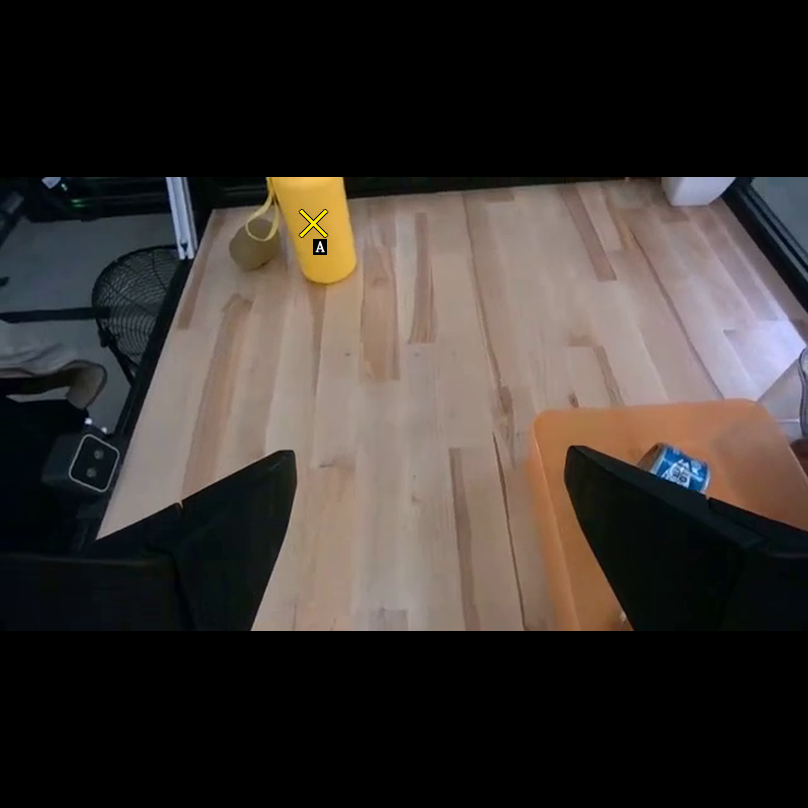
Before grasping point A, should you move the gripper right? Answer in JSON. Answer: {"answer": false}
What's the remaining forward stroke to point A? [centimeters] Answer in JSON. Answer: {"answer_cm": 38.7}
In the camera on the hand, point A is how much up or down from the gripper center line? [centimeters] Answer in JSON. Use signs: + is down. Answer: {"down_cm": -7.8}
